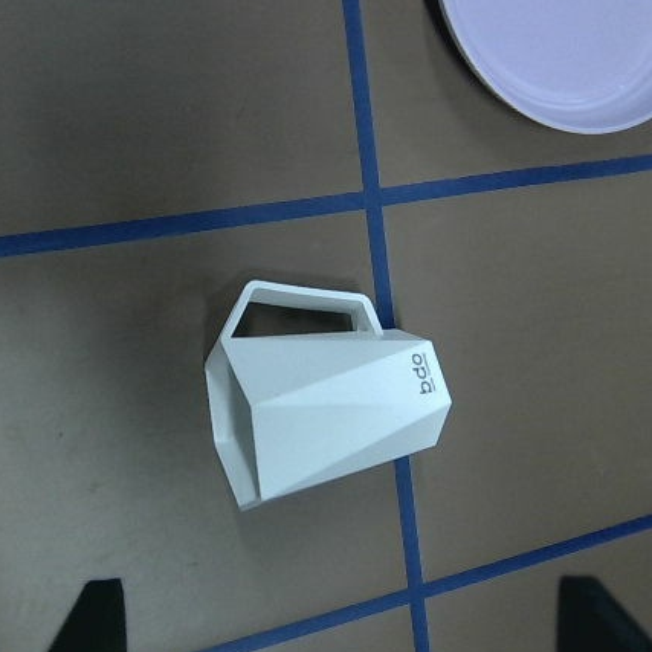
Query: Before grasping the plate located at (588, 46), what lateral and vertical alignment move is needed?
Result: 16.4 cm right / 19.9 cm up
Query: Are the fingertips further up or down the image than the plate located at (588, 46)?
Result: down
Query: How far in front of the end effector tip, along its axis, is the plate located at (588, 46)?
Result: 27.8 cm
